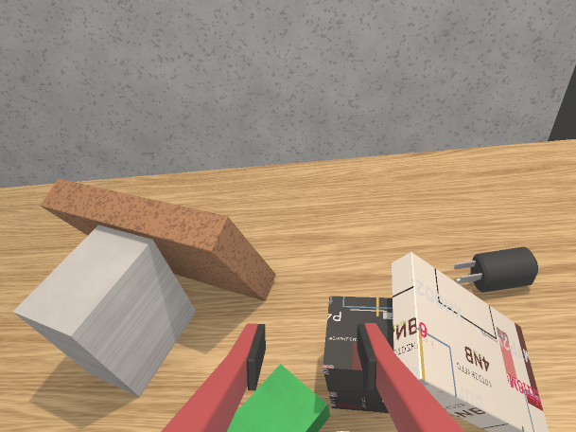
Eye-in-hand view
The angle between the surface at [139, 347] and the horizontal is 90°.
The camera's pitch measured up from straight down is 46°.
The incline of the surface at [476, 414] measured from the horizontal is 90°.
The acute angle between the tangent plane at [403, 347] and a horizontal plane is 44°.
